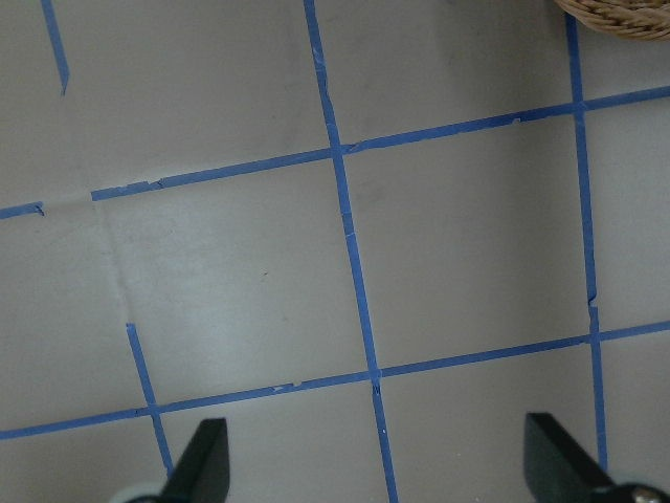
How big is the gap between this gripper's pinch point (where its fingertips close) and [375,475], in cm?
43.7

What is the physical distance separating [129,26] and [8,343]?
1.157 ft

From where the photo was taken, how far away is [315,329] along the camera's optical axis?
0.515 meters

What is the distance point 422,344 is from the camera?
0.518m

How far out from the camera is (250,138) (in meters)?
0.475

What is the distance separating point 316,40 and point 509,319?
1.115 ft

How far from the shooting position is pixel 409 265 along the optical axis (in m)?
0.501

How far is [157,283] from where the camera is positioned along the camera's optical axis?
1.658ft

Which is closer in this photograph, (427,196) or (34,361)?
(427,196)

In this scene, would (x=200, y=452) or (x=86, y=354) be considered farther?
(x=86, y=354)

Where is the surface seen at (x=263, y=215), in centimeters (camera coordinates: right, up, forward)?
(-7.5, 3.6, 49.1)

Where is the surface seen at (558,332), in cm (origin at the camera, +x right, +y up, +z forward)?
(23.4, -8.6, 51.5)

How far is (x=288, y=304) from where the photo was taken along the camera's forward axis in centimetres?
50.9

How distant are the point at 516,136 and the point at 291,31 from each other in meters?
0.237

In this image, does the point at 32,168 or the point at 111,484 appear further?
the point at 111,484

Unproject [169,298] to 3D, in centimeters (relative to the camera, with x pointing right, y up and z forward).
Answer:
(-17.6, -4.9, 50.9)

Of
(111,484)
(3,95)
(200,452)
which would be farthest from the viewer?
(111,484)

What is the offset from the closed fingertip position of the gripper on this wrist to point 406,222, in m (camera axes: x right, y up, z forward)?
(0.058, 0.087, 0.332)

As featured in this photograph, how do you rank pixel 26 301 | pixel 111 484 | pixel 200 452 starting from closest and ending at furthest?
pixel 200 452 → pixel 26 301 → pixel 111 484

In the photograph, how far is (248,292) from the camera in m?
0.507

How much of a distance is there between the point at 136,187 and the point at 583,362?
0.500 m

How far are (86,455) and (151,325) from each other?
0.177 meters

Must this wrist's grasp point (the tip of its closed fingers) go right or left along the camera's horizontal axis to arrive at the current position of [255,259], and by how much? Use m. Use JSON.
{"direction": "left", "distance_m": 0.095}

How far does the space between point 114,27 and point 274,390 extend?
0.394 meters

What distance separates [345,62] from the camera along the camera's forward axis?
0.461 meters

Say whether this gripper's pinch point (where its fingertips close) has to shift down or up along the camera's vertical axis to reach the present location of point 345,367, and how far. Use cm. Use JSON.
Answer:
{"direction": "down", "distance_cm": 6.7}

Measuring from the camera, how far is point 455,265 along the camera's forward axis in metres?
0.500
